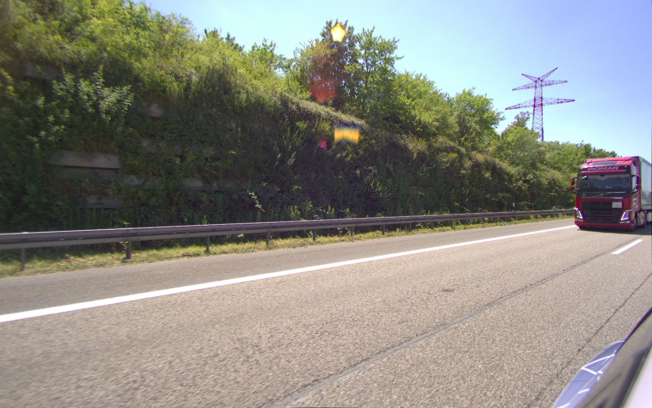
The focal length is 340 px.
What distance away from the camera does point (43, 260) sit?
7783 mm

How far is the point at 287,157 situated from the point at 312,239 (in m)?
4.22

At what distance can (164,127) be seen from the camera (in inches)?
470

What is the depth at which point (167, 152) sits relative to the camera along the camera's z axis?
1197 centimetres

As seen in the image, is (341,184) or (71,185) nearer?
(71,185)

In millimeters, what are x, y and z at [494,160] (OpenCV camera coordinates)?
(15298, -3365, 29749)

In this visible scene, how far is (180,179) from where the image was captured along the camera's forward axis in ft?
38.5

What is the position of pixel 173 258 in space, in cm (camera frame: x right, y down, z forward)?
(-365, 137, 829)

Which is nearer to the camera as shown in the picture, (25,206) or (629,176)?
(25,206)

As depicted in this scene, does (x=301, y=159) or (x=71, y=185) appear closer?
(x=71, y=185)

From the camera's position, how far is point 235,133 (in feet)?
44.3

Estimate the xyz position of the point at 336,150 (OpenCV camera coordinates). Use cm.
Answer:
(72, -237, 1674)

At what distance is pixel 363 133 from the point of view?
18516 millimetres

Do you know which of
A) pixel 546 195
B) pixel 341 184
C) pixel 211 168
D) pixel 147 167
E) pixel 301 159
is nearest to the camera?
pixel 147 167

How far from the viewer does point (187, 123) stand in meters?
12.4

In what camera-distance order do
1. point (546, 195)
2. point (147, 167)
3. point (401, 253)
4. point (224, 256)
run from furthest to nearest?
point (546, 195) → point (147, 167) → point (401, 253) → point (224, 256)

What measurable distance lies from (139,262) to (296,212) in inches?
265

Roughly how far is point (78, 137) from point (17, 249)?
3.51m

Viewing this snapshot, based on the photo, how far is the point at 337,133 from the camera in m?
17.0

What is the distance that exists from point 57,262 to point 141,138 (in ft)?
16.1

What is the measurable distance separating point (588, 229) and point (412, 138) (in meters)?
10.7

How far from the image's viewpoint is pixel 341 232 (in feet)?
49.4

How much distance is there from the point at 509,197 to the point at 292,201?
22733 millimetres
